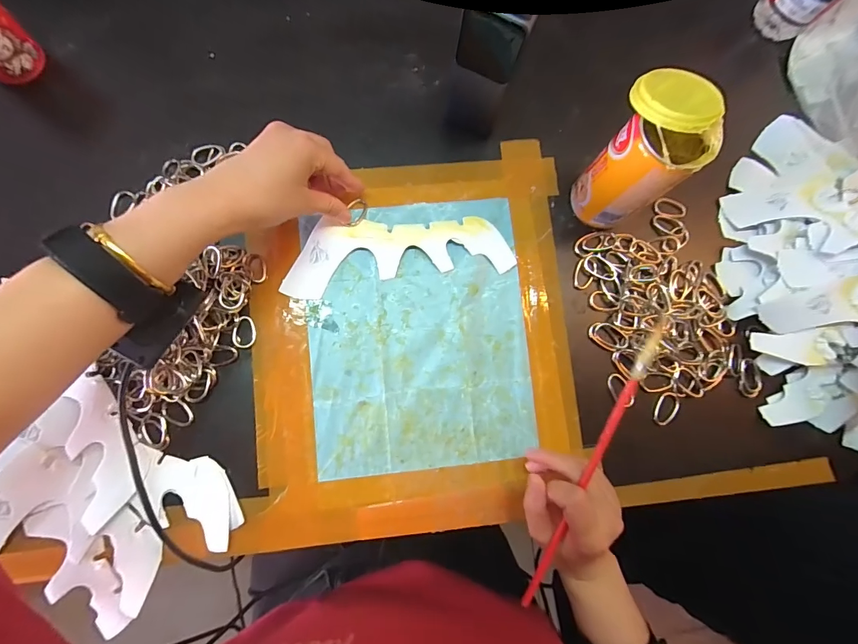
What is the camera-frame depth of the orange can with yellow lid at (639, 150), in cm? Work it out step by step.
Opposite edges: (694, 72), (601, 228)
Physical size parallel to the image plane ≈ 15.9 cm
Size in pixels = √((694 − 601)² + (228 − 72)²) = 182 px
Focal length ≈ 390 px
Depth = focal length × physical size / size in pixels = 390 × 15.9 / 182 = 34.1 cm
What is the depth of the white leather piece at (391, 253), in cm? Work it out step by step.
Opposite edges: (279, 287), (514, 254)
Physical size parallel to the image plane ≈ 22.9 cm
Size in pixels = √((514 − 279)² + (287 − 254)²) = 237 px
Depth = focal length × physical size / size in pixels = 390 × 22.9 / 237 = 37.7 cm
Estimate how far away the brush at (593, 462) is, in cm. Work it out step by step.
Opposite edges: (665, 316), (523, 605)
Physical size parallel to the image plane ≈ 24.0 cm
Size in pixels = √((665 − 523)² + (605 − 316)²) = 322 px
Depth = focal length × physical size / size in pixels = 390 × 24.0 / 322 = 29.1 cm
